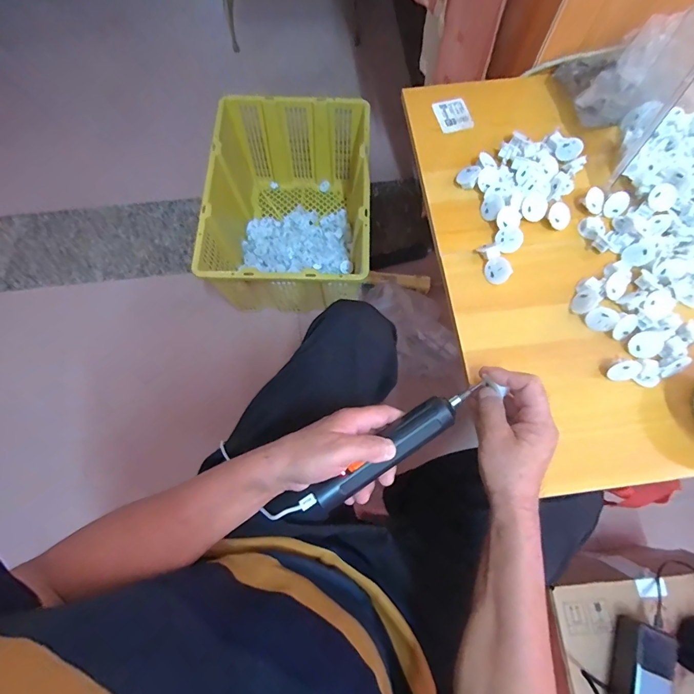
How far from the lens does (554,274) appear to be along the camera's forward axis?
496 mm

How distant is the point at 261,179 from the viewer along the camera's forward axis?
3.633 ft

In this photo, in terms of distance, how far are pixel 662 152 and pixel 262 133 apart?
0.854 meters

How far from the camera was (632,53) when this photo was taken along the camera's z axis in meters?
0.539

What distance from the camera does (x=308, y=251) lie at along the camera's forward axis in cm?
98.6

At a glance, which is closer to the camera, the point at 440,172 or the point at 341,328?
the point at 341,328

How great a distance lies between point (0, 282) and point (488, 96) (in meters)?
1.195

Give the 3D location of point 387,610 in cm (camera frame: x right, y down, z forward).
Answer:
(4.5, 28.8, 43.0)

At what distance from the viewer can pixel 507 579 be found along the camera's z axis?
0.337 m

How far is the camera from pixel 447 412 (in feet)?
1.315

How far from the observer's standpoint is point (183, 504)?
0.350 m

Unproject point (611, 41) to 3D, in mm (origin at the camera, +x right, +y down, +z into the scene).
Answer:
(383, -442, 569)

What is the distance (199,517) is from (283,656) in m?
0.128

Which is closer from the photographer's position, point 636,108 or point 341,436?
point 341,436

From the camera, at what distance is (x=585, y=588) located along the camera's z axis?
2.061ft

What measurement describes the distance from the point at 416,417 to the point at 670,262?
1.242 feet

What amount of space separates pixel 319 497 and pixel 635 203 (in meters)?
0.545

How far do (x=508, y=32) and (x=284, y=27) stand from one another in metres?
1.277

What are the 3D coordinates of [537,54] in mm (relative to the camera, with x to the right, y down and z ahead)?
(283, -435, 585)

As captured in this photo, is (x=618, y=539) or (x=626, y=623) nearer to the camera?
(x=626, y=623)

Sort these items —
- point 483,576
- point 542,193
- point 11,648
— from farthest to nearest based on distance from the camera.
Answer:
point 542,193, point 483,576, point 11,648

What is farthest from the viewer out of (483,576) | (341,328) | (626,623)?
(626,623)

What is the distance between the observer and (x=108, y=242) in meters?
1.054
